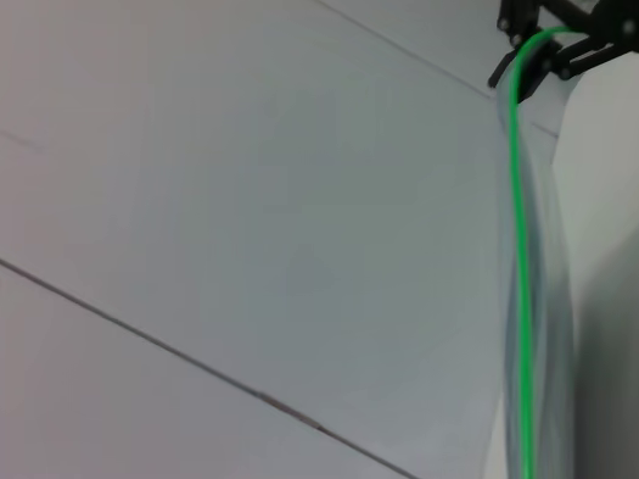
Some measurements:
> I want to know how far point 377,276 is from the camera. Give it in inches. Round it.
~25 inches
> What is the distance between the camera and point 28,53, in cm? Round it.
~64 centimeters
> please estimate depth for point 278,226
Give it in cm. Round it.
~64 centimeters
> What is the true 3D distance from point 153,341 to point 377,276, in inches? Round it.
~8 inches
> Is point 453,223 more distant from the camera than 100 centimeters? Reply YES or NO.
NO
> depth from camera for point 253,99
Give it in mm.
~697 millimeters
